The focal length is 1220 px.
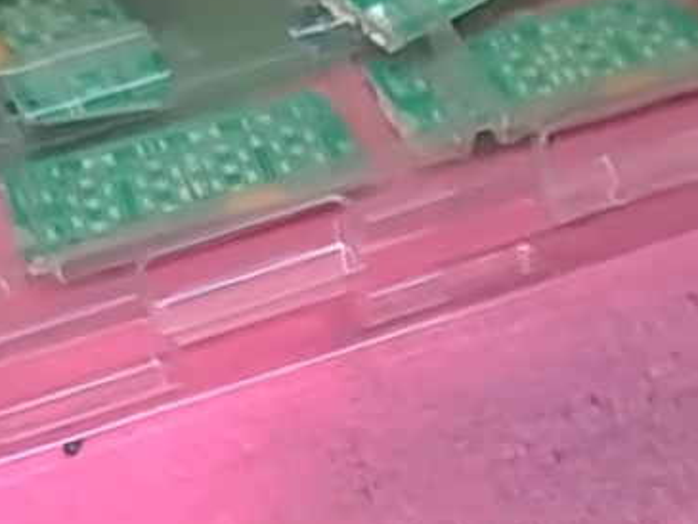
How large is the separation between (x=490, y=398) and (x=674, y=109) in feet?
0.295

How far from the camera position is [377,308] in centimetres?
31.3

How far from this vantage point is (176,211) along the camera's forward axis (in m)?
0.321

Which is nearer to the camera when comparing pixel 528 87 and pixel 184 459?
pixel 184 459

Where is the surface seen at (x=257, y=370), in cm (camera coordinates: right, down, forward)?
(-2.3, 2.7, 30.5)

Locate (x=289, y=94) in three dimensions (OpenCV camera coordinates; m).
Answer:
(-0.018, -0.048, 0.361)

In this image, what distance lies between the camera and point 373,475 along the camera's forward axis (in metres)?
0.288

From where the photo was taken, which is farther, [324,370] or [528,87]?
[528,87]

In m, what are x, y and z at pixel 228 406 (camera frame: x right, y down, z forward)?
(-0.030, 0.036, 0.299)

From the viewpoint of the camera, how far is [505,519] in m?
0.282

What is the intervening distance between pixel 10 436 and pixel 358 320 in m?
0.092

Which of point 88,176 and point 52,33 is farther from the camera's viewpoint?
point 52,33

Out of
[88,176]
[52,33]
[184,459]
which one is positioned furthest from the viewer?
[52,33]

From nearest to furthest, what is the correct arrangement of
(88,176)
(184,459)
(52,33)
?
(184,459) < (88,176) < (52,33)

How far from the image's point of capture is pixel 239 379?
303 mm

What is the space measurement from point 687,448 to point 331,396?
86 mm

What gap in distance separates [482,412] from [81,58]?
6.26 inches

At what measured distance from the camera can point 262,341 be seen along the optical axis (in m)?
0.308

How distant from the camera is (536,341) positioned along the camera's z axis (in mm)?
311

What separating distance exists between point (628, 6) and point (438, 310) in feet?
0.392

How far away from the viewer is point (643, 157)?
31.7 centimetres

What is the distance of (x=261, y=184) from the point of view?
329 mm
